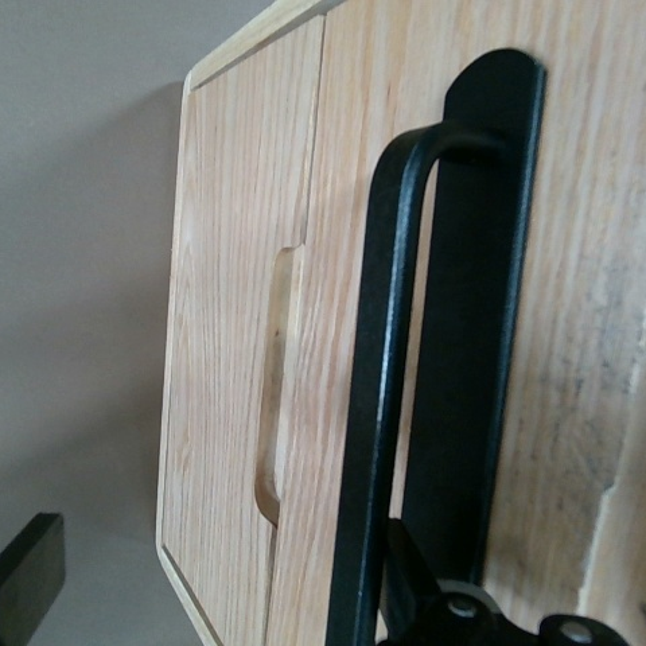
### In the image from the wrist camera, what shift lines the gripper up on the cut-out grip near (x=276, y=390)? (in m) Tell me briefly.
0.024 meters to the right and 0.014 meters up.

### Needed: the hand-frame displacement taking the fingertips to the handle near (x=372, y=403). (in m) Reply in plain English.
0.040 meters to the right, 0.041 meters up and 0.034 meters back in the hand's frame.

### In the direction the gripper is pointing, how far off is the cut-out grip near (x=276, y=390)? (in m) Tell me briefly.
Estimated 0.070 meters.

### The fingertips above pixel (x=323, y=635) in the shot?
Yes.

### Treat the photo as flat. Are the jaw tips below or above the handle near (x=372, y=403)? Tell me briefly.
The jaw tips appear below the handle near (x=372, y=403) in the photo.

